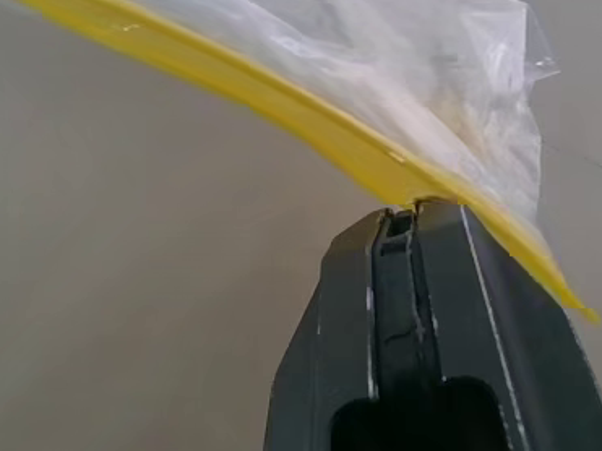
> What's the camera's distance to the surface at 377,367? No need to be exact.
65 mm
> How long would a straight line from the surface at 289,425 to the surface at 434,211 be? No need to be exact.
31 mm
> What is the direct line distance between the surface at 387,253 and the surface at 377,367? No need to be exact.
17 mm
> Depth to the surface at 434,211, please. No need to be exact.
79 mm
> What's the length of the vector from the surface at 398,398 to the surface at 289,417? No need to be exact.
11 mm
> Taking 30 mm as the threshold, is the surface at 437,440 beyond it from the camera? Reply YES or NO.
YES
